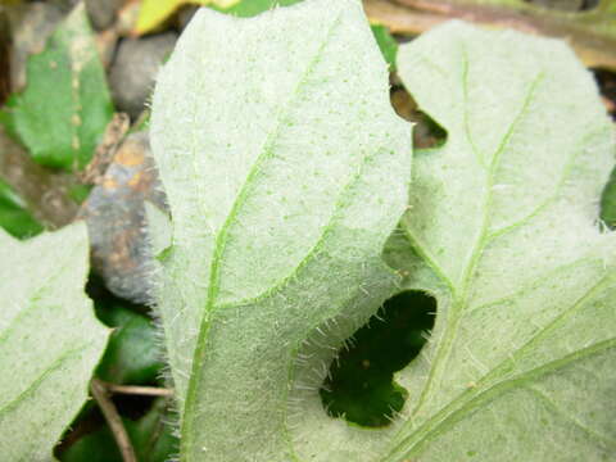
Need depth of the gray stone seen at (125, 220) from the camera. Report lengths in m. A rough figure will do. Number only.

0.22

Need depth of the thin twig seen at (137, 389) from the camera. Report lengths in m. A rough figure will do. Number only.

0.21

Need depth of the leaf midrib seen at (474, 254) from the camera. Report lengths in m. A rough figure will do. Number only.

0.18

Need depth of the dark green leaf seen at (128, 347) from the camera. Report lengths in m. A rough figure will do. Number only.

0.21

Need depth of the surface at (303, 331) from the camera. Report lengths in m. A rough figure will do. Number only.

0.17

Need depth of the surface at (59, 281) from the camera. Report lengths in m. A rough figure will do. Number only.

0.19

